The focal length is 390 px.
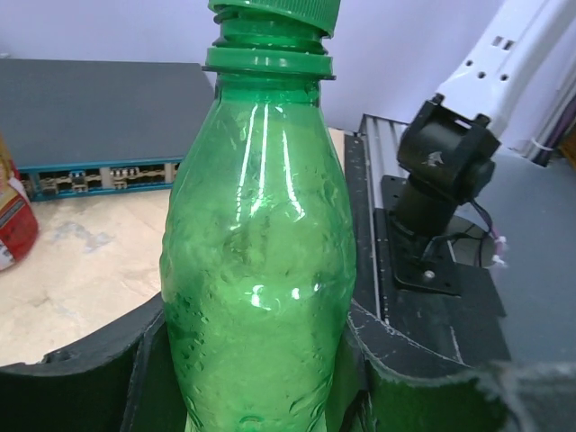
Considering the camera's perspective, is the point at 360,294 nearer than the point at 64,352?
No

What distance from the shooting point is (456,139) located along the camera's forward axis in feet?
1.168

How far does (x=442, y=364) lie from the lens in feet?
0.232

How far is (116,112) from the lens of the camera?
48.8cm

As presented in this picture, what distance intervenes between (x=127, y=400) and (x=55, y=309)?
290 mm

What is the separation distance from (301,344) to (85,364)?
0.045 metres

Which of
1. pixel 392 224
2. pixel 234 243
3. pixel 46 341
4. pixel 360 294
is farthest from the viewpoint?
pixel 392 224

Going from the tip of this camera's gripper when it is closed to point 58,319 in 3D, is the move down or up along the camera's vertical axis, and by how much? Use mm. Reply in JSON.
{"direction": "down", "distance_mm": 58}

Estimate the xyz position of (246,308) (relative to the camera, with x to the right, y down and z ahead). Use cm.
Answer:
(-0.9, 2.0, 8.4)

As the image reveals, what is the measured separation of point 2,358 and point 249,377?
27.9cm

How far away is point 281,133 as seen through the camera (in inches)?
3.28

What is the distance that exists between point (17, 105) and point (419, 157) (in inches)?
18.48

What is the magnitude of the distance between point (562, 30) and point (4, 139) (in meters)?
0.545

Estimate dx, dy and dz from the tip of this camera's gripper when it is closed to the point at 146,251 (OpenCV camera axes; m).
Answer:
(-0.128, 0.010, 0.229)

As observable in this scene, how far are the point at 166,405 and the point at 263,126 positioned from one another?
7.5 cm

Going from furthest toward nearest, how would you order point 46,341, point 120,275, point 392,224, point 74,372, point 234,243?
point 392,224, point 120,275, point 46,341, point 234,243, point 74,372

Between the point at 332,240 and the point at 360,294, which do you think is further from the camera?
the point at 360,294

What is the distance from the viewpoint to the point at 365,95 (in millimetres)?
680

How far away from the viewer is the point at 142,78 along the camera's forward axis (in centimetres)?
57.5

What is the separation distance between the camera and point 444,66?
25.04 inches

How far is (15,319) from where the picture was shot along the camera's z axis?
29.9 cm

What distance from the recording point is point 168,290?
9.5cm

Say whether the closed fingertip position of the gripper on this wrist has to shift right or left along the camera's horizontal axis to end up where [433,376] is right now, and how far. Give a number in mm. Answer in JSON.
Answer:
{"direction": "right", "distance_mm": 34}

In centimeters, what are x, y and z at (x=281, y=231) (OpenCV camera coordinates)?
(-0.2, 0.3, 8.3)

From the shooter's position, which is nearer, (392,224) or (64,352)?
(64,352)

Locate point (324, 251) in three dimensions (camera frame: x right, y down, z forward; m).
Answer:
(0.008, 0.008, 0.087)

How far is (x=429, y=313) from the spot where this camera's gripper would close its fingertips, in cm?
27.6
